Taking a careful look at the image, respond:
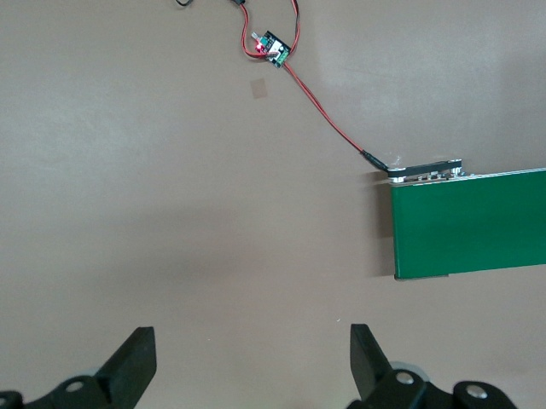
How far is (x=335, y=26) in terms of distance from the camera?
20.28 inches

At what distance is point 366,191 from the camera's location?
566 mm

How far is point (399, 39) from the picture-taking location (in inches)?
20.29

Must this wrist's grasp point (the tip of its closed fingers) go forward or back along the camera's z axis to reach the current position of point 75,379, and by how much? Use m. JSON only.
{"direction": "back", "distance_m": 0.058}

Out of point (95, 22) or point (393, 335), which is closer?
point (95, 22)

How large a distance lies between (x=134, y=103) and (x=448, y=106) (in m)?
0.52

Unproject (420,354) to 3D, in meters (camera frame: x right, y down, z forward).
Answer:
(0.274, 0.279, 0.623)

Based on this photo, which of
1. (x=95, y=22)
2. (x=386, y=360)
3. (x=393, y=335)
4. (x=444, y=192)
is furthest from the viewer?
(x=393, y=335)

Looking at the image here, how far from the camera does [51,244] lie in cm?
60.6

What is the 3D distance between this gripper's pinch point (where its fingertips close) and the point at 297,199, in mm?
419

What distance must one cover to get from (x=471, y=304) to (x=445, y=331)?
0.222 feet

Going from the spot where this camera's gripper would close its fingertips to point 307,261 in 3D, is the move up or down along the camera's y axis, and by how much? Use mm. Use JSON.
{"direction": "down", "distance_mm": 33}

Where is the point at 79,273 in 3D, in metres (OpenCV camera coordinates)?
(-0.368, 0.124, 0.616)

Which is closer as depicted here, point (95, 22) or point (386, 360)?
point (386, 360)

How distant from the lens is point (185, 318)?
2.054 feet

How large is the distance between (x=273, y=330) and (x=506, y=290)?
0.43 meters

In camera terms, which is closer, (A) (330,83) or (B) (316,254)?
(A) (330,83)

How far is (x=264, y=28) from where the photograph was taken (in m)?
0.52

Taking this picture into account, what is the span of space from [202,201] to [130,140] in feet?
0.53

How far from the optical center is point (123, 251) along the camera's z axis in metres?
0.60

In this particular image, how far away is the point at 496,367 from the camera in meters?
0.62

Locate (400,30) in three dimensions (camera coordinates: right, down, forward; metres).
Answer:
(0.195, -0.279, 0.513)

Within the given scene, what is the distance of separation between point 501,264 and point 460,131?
22.1cm

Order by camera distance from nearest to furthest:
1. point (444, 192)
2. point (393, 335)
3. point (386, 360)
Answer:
point (386, 360) → point (444, 192) → point (393, 335)

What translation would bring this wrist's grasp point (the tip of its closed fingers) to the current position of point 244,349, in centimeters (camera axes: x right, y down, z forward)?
(-5.0, 21.1, 47.0)

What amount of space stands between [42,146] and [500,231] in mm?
765

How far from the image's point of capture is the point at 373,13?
50.9cm
